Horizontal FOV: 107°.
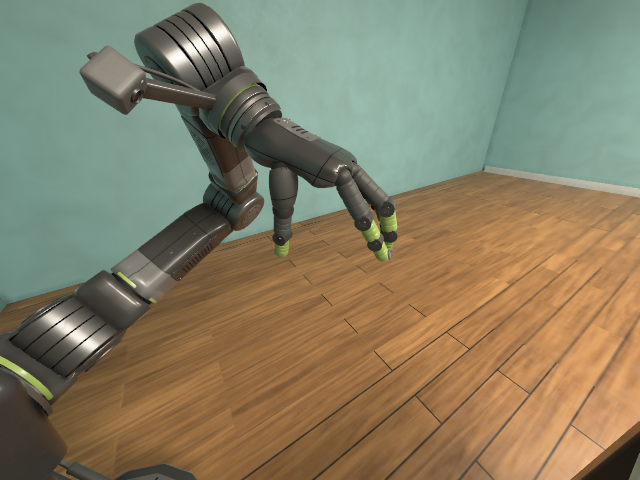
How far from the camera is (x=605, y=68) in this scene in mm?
3073

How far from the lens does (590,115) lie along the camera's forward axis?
10.796ft

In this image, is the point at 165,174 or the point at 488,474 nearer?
the point at 488,474

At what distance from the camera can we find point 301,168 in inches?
8.18

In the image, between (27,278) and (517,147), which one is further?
(517,147)

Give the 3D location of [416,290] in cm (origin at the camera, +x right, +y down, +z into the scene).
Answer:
(70.7, 37.0, 174.6)

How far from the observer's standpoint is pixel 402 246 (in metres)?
2.30

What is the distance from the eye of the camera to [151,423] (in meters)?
1.07

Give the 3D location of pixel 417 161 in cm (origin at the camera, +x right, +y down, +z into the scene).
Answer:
(147.1, -118.4, 359.6)

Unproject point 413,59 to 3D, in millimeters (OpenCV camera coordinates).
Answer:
(1120, -2161, 2855)

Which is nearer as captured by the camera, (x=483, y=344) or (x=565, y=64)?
(x=483, y=344)

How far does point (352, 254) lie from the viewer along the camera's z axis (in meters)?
2.21

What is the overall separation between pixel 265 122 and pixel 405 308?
1618 mm

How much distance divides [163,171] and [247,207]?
2.00 m

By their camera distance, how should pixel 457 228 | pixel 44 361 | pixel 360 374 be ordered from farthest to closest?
pixel 457 228 > pixel 360 374 > pixel 44 361

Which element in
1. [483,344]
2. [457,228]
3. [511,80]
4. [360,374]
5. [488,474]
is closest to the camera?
[488,474]

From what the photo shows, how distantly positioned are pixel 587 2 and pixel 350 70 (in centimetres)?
338.6

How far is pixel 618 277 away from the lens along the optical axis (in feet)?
5.80

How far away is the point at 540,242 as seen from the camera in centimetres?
224.5

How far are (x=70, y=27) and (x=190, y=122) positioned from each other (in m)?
2.18

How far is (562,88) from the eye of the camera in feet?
11.29

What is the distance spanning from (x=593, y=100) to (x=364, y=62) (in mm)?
3301

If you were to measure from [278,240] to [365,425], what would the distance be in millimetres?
1123
